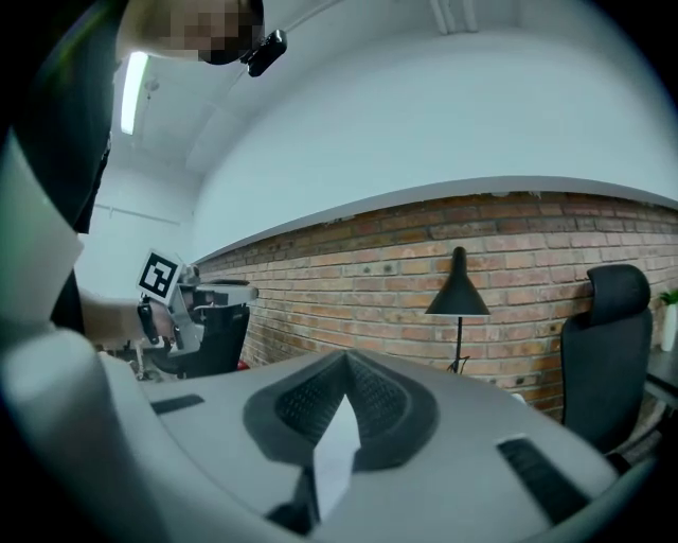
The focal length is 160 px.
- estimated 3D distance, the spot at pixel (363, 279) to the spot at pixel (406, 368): 571 mm.
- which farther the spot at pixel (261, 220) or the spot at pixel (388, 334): The spot at pixel (261, 220).
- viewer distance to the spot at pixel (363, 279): 645 mm.
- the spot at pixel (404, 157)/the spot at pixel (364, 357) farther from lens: The spot at pixel (404, 157).
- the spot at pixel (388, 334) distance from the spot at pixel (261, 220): 865 mm.
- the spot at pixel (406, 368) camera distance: 76 mm.
